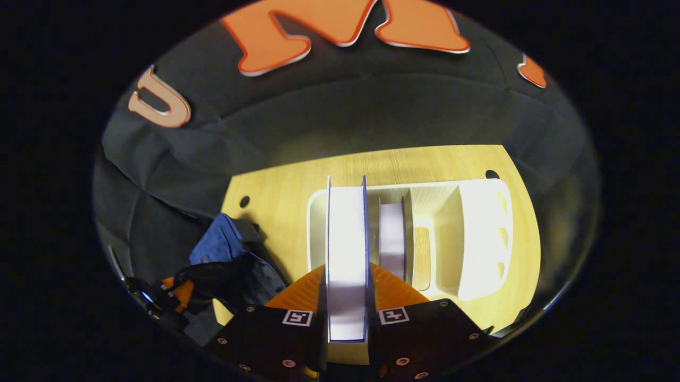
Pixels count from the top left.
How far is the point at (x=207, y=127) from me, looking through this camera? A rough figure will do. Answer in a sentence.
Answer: The point at (x=207, y=127) sits 303 mm from the camera.
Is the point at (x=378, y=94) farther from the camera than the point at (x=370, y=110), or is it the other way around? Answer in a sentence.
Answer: Of the point at (x=378, y=94) and the point at (x=370, y=110), the one farther from the camera is the point at (x=370, y=110).
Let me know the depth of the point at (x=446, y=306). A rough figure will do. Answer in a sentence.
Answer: The z-distance from the camera to the point at (x=446, y=306) is 55 mm.
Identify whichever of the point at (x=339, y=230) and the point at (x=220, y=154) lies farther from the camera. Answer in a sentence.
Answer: Between the point at (x=220, y=154) and the point at (x=339, y=230), the one that lies farther from the camera is the point at (x=220, y=154).
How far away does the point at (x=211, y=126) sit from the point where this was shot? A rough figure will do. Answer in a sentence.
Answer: The point at (x=211, y=126) lies at roughly 303 mm from the camera.
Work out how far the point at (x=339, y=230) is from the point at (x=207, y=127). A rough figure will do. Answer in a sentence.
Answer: Taking depth into account, the point at (x=339, y=230) and the point at (x=207, y=127) are 448 mm apart.
